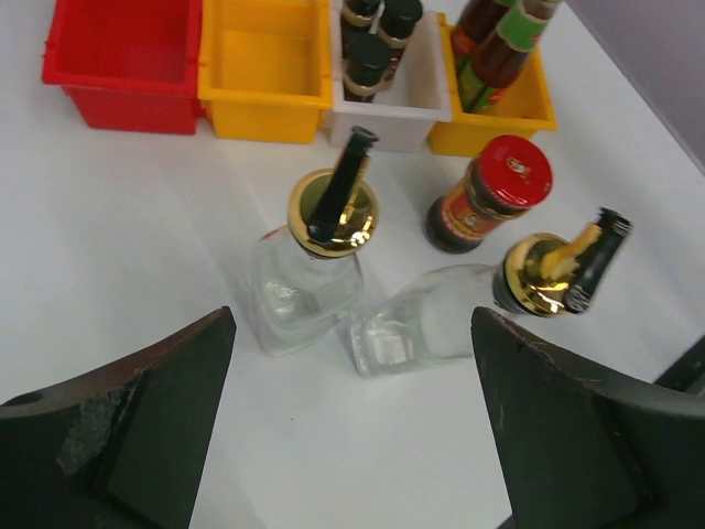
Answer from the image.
To fit around the red-lidded jar, the fingers should spread 2 inches.
Of the white bin and the red-lidded jar, the one farther from the camera is the white bin.
Measured along its longest side, the red-lidded jar is about 6 inches.
